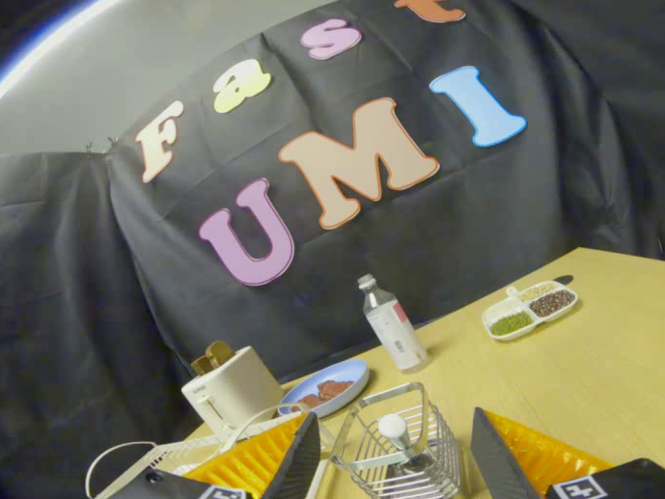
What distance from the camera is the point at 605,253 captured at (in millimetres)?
464

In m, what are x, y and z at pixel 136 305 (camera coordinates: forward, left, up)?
(0.907, 0.675, -0.178)

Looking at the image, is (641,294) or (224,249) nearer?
(641,294)

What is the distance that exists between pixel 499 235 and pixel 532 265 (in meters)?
0.117

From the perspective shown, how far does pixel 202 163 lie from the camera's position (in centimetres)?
93.7

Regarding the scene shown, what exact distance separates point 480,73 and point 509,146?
0.271 metres

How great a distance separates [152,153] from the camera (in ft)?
3.311

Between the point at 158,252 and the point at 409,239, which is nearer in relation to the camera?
the point at 409,239

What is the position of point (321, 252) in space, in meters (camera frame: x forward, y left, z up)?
(0.841, 0.029, -0.008)

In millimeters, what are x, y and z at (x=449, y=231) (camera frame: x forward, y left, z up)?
(720, -275, 56)

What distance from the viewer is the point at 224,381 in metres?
0.492

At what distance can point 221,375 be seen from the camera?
1.626 ft

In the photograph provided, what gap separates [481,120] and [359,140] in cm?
31.4

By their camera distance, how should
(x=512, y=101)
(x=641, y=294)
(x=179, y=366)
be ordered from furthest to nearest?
(x=179, y=366) > (x=512, y=101) > (x=641, y=294)

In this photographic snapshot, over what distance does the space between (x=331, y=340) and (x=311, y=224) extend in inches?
14.84

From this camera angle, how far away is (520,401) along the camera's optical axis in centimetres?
23.6

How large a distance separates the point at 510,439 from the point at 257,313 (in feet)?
2.949

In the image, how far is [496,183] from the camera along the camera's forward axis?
0.660m

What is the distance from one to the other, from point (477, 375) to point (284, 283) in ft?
2.125

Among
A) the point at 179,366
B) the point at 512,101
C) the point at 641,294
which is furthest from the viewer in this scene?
the point at 179,366

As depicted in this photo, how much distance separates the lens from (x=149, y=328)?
90.4 cm

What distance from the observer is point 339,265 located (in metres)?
0.832

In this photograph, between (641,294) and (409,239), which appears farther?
(409,239)
